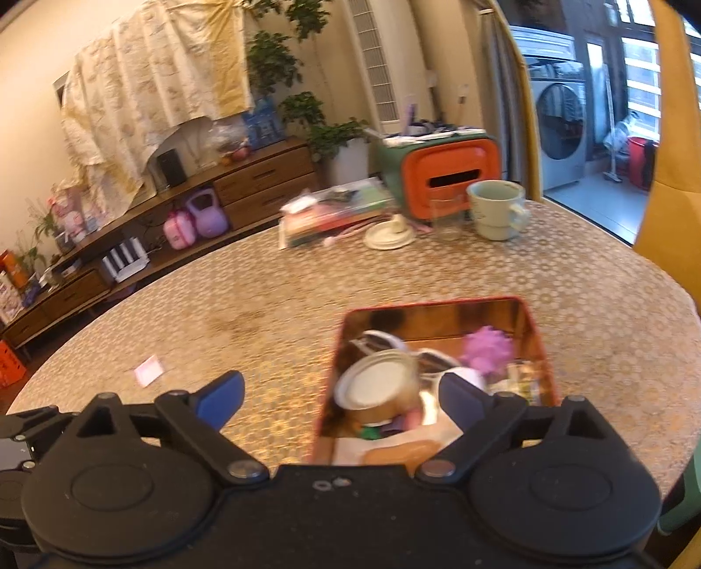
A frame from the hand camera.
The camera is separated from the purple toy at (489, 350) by 25.7 centimeters.
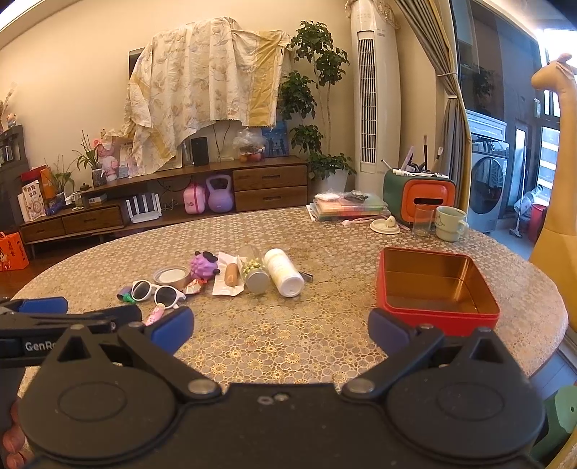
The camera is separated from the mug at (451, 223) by 58.8 centimeters.
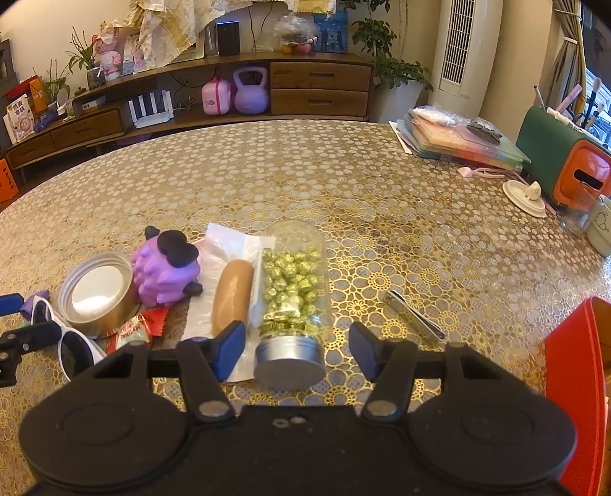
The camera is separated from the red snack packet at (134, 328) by 17.2 centimeters.
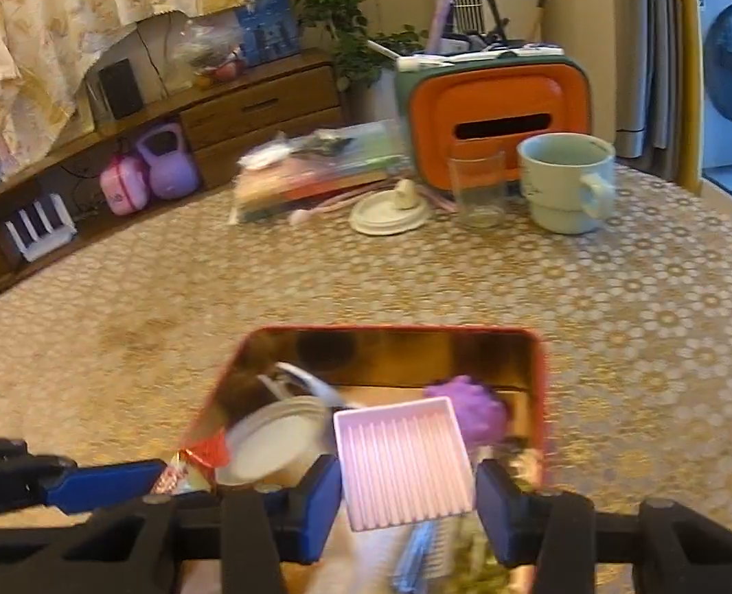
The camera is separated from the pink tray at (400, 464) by 14.7 centimeters.
